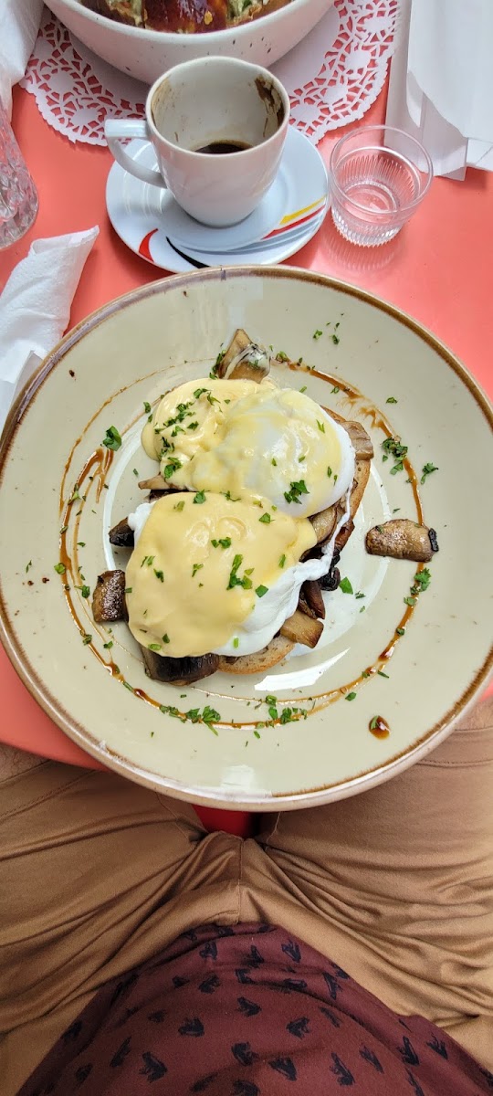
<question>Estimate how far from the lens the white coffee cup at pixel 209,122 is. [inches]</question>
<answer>Estimated at 17.4 inches.</answer>
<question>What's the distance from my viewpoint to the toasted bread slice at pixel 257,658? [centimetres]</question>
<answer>About 37.9 centimetres from the camera.</answer>
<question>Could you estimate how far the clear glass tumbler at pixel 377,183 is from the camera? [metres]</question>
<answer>That's 0.491 metres.</answer>
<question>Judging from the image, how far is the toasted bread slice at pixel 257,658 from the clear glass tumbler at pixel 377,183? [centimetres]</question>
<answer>Straight line: 32.6 centimetres.</answer>
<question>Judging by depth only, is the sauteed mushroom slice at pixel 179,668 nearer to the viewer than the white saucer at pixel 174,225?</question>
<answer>Yes</answer>
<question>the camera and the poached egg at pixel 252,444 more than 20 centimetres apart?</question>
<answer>Yes</answer>
